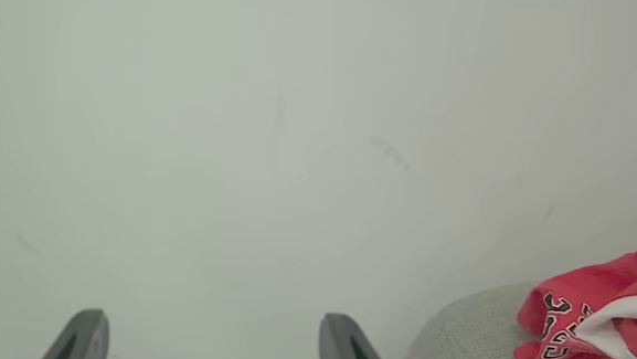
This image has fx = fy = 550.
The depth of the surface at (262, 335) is 656mm.
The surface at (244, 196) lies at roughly 603mm from the camera.
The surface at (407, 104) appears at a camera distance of 582mm.
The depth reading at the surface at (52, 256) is 614mm.
